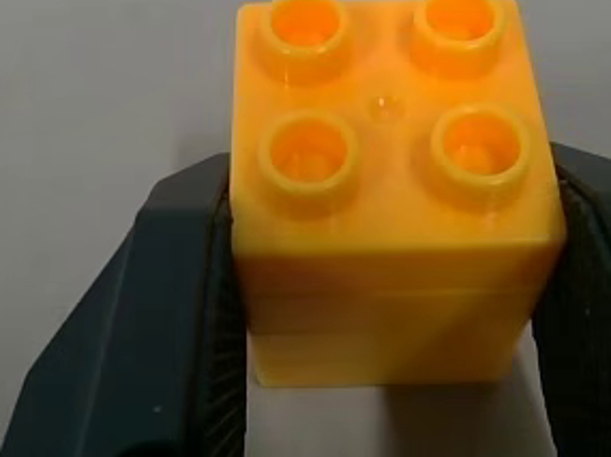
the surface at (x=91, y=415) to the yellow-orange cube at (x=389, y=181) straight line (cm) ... 3.5
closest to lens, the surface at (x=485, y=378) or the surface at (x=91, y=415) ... surface at (x=91, y=415)
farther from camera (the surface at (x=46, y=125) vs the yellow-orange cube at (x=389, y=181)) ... surface at (x=46, y=125)
